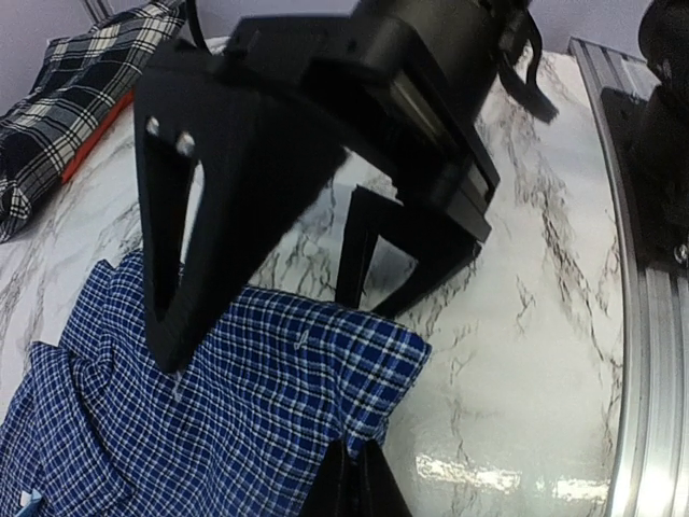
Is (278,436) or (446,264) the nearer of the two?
(278,436)

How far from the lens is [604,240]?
0.193 m

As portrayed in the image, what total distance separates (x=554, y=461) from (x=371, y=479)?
5.09 inches

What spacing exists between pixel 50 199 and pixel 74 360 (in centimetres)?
22.6

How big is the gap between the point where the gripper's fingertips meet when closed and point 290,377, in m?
0.044

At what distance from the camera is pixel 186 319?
7.5 cm

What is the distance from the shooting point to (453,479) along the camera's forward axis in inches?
5.75

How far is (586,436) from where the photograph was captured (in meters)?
0.144

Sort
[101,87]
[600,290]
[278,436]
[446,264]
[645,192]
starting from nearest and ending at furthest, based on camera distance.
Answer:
[278,436] → [446,264] → [600,290] → [645,192] → [101,87]

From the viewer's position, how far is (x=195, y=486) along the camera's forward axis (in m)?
0.143

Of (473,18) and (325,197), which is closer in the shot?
(473,18)

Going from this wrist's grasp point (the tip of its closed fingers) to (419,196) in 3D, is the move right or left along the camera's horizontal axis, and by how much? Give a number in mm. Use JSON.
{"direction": "right", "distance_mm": 19}

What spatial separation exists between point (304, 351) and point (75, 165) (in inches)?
13.97

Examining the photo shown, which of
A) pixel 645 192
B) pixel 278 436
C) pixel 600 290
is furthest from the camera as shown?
pixel 645 192

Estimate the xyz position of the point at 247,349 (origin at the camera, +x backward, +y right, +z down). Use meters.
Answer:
(-0.141, -0.042, 0.034)

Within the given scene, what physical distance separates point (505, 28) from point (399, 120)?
0.190 ft

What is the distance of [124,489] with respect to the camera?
0.141 metres

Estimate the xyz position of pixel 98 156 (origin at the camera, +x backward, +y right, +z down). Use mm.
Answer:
(-306, -265, -114)

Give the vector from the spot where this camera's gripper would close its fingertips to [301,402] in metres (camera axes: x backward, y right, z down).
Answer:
(-0.033, -0.019, -0.003)

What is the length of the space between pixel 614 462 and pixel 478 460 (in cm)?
7.7

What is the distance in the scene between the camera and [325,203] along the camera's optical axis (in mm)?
232

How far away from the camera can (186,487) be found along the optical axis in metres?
0.143

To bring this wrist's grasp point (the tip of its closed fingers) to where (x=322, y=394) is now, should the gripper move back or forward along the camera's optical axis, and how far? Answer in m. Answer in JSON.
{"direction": "forward", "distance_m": 0.027}

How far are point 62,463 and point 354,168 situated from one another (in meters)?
0.266

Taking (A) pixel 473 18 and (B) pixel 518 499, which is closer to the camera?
(A) pixel 473 18

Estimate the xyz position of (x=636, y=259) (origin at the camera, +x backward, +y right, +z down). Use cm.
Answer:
(-18.5, 18.4, -0.4)

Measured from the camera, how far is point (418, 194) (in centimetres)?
10.5
